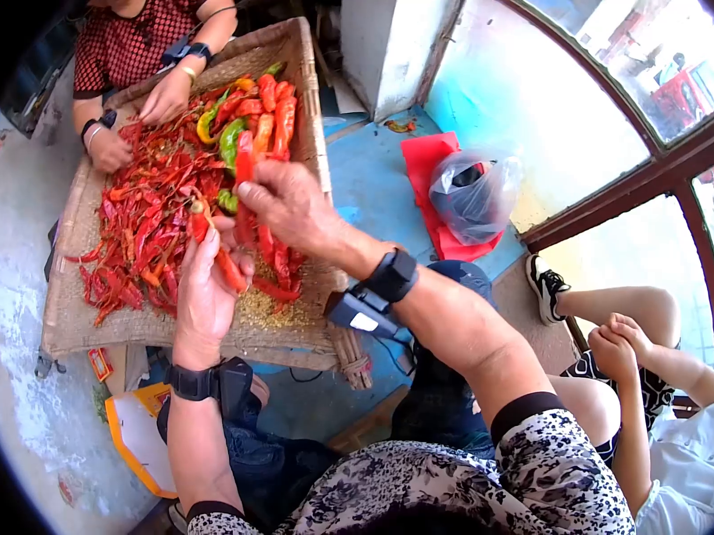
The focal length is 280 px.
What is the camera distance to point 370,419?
2.233 feet

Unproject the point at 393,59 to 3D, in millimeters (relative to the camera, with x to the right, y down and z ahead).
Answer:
(88, -598, 615)

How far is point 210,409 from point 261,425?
527mm

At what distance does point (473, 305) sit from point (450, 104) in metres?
0.814

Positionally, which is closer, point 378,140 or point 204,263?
point 204,263

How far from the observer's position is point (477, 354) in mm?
240

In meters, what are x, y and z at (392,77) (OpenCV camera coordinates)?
(0.097, -0.593, 0.699)

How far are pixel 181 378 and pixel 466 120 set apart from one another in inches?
37.55

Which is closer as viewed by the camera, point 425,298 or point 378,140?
point 425,298

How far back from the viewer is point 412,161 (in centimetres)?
79.7

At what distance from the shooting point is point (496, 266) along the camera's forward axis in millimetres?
822

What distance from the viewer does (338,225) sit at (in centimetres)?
22.7

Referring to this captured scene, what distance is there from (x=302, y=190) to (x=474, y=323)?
0.641ft

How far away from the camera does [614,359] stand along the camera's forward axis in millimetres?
294

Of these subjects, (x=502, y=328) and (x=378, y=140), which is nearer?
(x=502, y=328)

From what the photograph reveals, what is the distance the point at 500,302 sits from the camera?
767 mm

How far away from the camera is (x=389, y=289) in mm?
238

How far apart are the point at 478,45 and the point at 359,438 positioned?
115.2cm

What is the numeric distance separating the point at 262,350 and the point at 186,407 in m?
0.139

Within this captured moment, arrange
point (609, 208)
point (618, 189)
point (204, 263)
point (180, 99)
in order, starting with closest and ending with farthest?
point (204, 263)
point (180, 99)
point (618, 189)
point (609, 208)

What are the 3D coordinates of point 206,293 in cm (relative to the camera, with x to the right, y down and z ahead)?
(-14.3, 2.4, 23.2)

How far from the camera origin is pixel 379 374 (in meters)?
0.700

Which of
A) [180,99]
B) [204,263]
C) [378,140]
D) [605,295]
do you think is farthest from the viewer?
[378,140]
